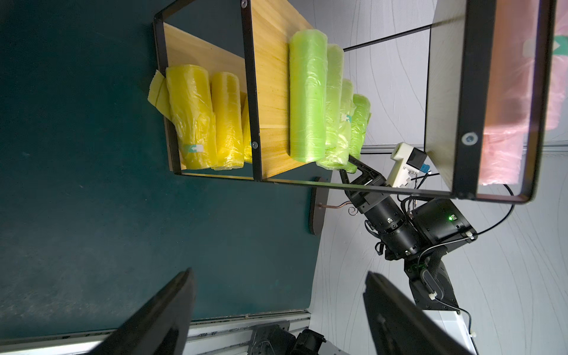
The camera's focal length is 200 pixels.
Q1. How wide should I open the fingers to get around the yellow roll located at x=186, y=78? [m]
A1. 0.054 m.

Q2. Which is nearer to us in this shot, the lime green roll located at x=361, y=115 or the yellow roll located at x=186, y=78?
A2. The yellow roll.

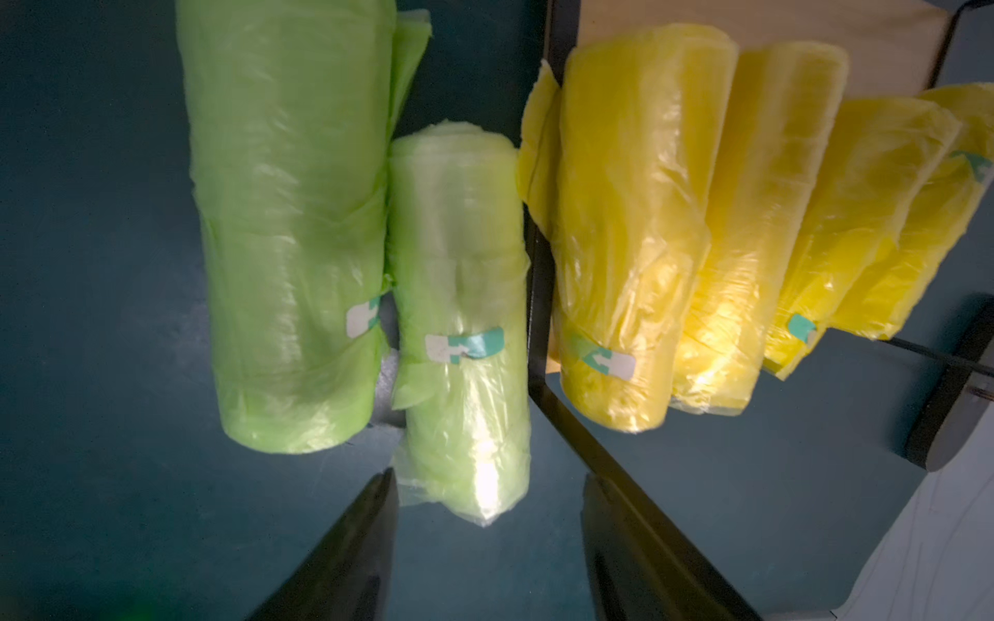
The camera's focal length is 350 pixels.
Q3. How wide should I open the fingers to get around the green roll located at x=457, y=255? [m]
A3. 0.045 m.

